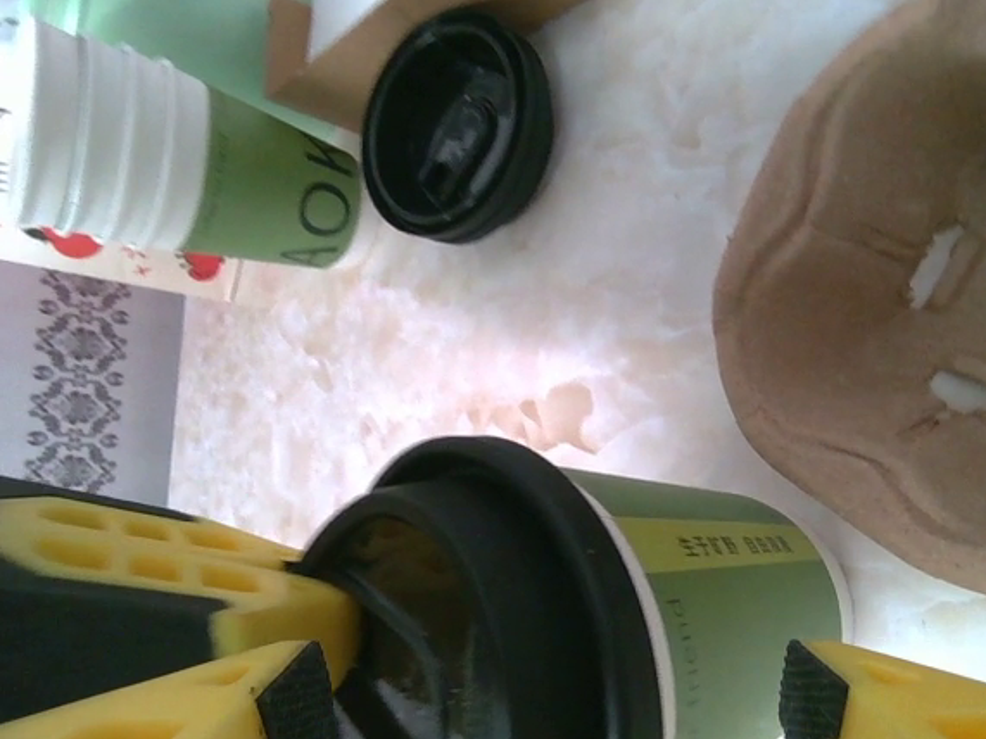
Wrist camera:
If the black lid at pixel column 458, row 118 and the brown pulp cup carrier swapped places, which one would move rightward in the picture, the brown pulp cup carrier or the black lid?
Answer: The black lid
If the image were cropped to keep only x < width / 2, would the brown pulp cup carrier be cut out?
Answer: Yes
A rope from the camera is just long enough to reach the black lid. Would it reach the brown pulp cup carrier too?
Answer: Yes
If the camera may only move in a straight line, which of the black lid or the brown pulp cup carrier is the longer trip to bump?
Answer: The black lid
